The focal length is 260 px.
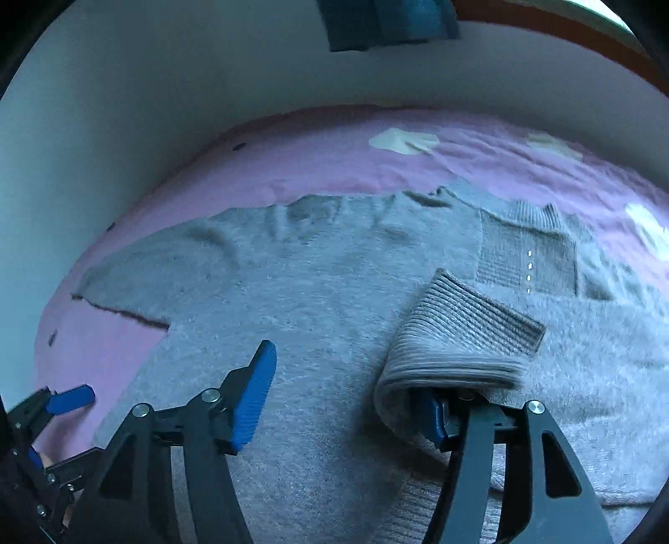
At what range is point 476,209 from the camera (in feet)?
0.62

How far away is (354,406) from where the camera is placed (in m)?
0.11

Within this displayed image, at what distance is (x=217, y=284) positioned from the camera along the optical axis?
192mm

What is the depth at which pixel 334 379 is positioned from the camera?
125 millimetres

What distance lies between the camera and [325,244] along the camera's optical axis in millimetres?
198

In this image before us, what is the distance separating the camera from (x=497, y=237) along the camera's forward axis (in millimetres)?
165

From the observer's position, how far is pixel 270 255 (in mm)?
204

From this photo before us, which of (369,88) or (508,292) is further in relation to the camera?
(369,88)

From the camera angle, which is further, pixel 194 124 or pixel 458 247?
pixel 194 124

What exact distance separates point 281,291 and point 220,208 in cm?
19.2

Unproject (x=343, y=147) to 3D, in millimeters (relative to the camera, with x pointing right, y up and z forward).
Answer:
(9, 186, 331)

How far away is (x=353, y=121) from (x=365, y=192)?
0.27 metres

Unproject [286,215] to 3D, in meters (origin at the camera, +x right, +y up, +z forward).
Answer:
(-0.049, 0.061, 0.240)

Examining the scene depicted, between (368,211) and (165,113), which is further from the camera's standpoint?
(165,113)

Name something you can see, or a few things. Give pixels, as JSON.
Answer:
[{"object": "wall", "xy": [126, 126]}]

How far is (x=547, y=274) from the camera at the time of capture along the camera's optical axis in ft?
0.44

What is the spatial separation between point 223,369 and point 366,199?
18.5 centimetres

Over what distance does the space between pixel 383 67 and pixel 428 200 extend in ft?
1.49
